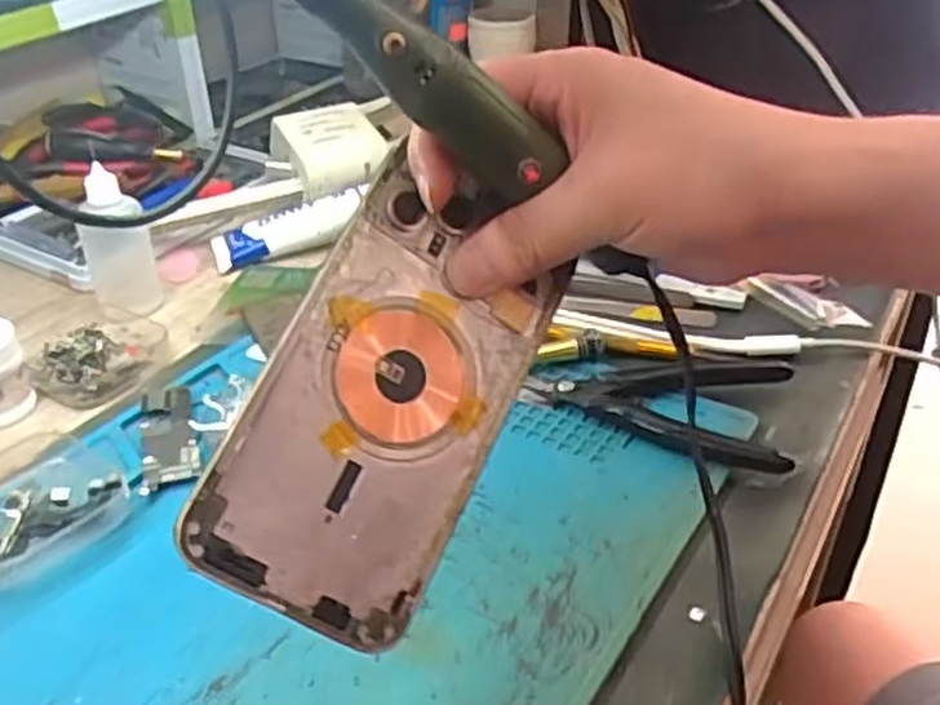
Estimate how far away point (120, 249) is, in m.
0.465
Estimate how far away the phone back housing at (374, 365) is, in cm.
28.6
